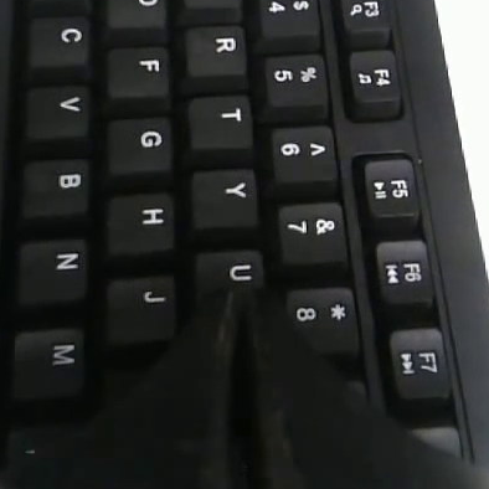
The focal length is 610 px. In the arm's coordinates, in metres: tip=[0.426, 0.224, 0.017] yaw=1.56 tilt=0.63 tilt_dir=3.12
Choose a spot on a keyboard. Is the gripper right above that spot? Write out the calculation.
Keyboard: at (135, 119)
Where the gripper would land: (239, 366)
Error right in the image ≈ -0.025 m
Error up in the image ≈ 0.055 m
Image right, in the arm's axes = (cos(yaw), sin(yaw)) = (cos(1.56), sin(1.56)) = (0.011, 1.000)
Image up, in the arm's axes = (-sin(yaw), cos(yaw)) = (-1.000, 0.011)
Move = error right × image right + error up × image up = -0.025 × (0.011, 1.000) + 0.055 × (-1.000, 0.011) = (-0.055, -0.024) m
Target = tip + move = (0.426, 0.224) + (-0.055, -0.024) = (0.371, 0.200) m
Length of the move = √((-0.055)² + (-0.024)²) = 0.060 m
Lined up (within 0.02 m)? 0.060 ≥ 0.02, so no
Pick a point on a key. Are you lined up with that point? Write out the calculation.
Key: at (52, 268)
Where the gripper would land: (239, 366)
Error right in the image ≈ -0.040 m
Error up in the image ≈ 0.020 m
Image right, in the arm's axes = (cos(yaw), sin(yaw)) = (cos(1.56), sin(1.56)) = (0.011, 1.000)
Image up, in the arm's axes = (-sin(yaw), cos(yaw)) = (-1.000, 0.011)
Move = error right × image right + error up × image up = -0.040 × (0.011, 1.000) + 0.020 × (-1.000, 0.011) = (-0.020, -0.040) m
Target = tip + move = (0.426, 0.224) + (-0.020, -0.040) = (0.406, 0.184) m
Length of the move = √((-0.020)² + (-0.040)²) = 0.045 m
Lined up (within 0.02 m)? 0.045 ≥ 0.02, so no
